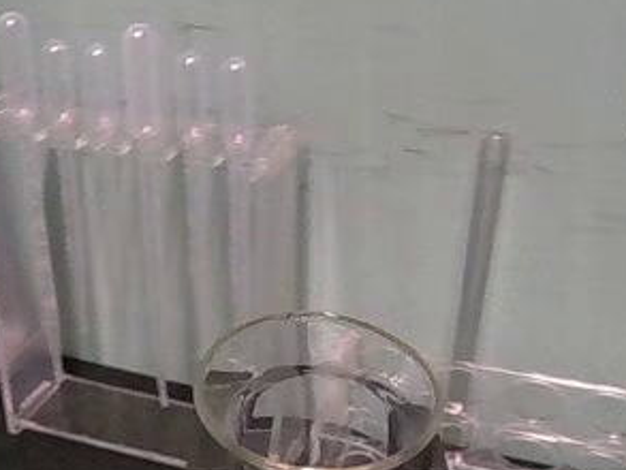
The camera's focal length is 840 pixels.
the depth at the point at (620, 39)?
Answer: 35.2 cm
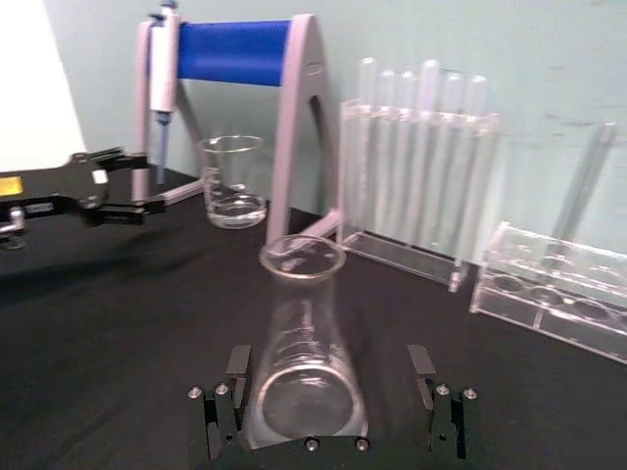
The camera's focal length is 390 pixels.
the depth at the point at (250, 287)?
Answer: 43.5 cm
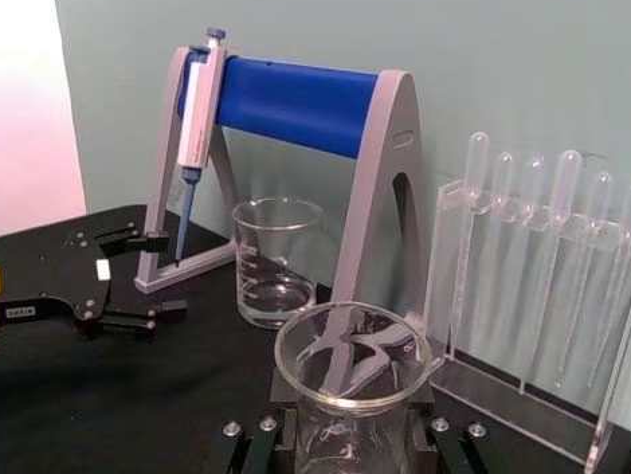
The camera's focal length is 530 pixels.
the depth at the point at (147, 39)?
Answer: 76.6 cm
